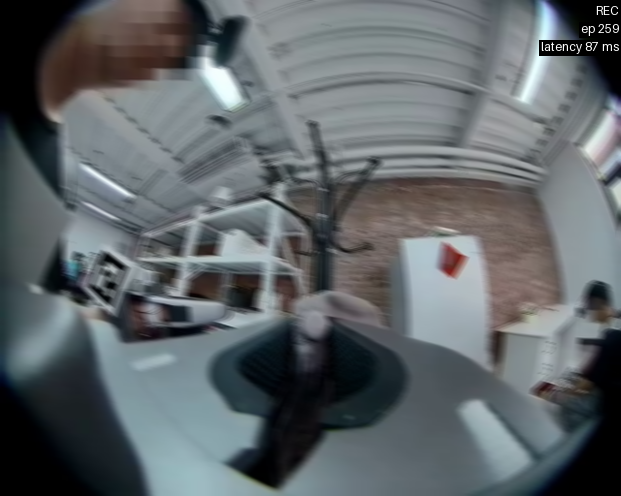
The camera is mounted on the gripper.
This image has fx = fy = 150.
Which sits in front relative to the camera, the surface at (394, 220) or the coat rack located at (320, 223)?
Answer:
the coat rack located at (320, 223)
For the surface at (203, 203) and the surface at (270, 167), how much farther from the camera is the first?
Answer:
~0.66m
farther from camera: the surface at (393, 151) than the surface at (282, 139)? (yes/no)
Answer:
no
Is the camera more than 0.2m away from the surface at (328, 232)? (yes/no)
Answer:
yes
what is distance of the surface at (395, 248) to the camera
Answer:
~1.26m
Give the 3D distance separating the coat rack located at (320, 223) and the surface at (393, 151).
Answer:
~1.34m
